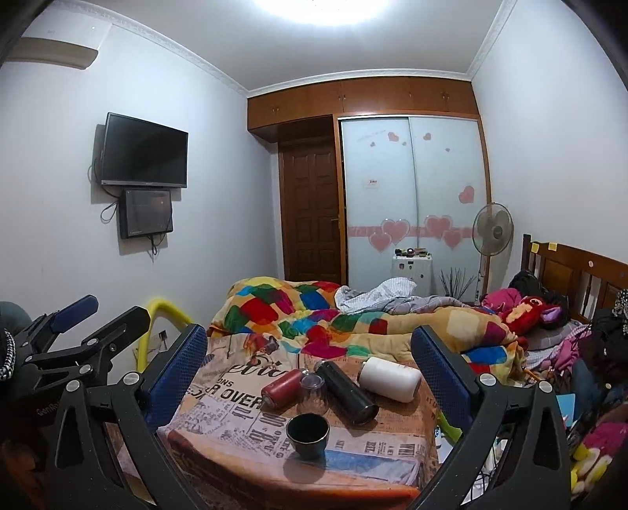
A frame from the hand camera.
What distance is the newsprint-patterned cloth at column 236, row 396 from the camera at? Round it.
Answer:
Roughly 53 centimeters from the viewpoint.
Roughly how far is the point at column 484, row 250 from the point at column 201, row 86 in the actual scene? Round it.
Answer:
~282 centimeters
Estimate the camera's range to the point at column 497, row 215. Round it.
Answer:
That's 144 centimeters.
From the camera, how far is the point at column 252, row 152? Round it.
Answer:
The depth is 263 centimeters.
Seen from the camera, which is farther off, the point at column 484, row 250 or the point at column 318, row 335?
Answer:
The point at column 484, row 250 is the farther one.
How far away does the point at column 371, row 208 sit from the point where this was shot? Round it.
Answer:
About 229 centimeters from the camera.
